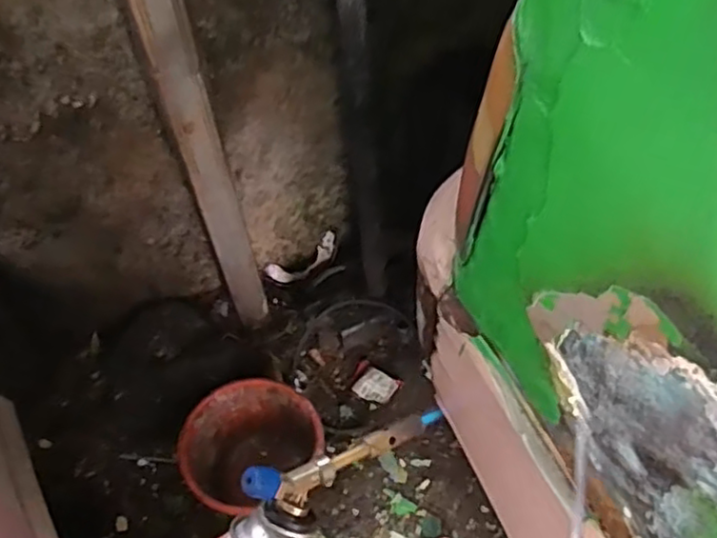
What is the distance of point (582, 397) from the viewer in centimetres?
54.3

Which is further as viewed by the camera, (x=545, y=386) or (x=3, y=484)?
(x=3, y=484)

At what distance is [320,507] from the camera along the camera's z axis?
140.4 cm

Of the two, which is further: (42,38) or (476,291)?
(42,38)

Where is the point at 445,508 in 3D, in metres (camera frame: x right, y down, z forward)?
(0.182, 0.504, 1.396)

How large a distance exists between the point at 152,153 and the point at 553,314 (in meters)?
0.89

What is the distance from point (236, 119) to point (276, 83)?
3.79 inches

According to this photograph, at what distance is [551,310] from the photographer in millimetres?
531

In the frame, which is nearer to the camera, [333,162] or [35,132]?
[35,132]

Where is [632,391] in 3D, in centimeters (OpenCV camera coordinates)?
(18.9, 8.6, 47.0)

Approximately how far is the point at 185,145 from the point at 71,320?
529mm

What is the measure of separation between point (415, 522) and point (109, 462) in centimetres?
67.5

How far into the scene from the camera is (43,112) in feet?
3.51

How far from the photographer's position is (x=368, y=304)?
148.3cm

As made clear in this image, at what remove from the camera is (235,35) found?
113.7 cm

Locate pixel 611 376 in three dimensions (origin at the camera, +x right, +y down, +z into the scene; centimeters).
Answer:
(18.1, 7.8, 48.7)

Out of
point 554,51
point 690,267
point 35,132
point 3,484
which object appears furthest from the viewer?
point 35,132

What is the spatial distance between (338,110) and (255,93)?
197 millimetres

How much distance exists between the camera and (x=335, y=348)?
1.60 meters

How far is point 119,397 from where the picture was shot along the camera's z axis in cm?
146.0

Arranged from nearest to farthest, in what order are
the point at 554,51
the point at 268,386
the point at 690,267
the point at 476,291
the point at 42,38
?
the point at 690,267 → the point at 554,51 → the point at 476,291 → the point at 42,38 → the point at 268,386

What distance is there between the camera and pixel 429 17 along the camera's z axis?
127.4cm

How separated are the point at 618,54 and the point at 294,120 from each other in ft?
3.33
